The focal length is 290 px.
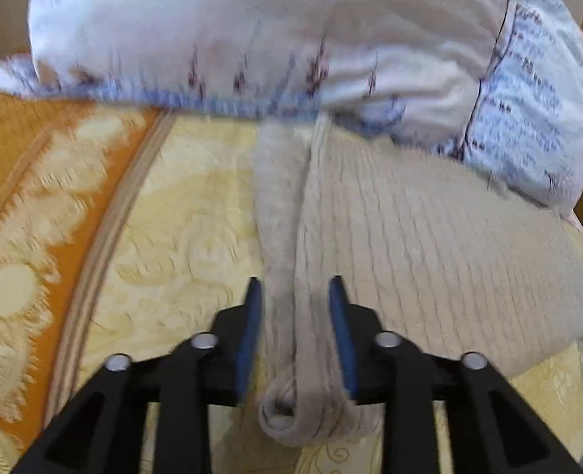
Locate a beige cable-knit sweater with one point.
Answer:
(431,247)

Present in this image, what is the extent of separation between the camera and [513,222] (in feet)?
0.88

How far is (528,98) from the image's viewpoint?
25.9cm

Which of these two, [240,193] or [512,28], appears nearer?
[240,193]

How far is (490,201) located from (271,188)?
0.27 meters

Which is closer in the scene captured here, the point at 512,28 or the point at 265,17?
the point at 265,17

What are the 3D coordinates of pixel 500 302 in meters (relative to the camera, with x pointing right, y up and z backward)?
(0.151, -0.050, -0.170)

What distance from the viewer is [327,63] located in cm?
21.3

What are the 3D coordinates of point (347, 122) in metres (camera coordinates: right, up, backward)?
(0.056, 0.115, -0.273)

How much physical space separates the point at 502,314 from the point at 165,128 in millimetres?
294

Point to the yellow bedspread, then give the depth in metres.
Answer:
(184, 237), 0.161 metres

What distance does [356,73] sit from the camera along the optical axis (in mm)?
225

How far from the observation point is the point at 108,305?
0.12m

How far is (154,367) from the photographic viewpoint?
2.81 inches

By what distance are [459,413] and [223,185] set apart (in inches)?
7.19

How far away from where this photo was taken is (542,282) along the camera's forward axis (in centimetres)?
20.3

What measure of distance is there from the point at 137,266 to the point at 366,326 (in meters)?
0.12

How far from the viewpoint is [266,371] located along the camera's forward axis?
0.412 feet
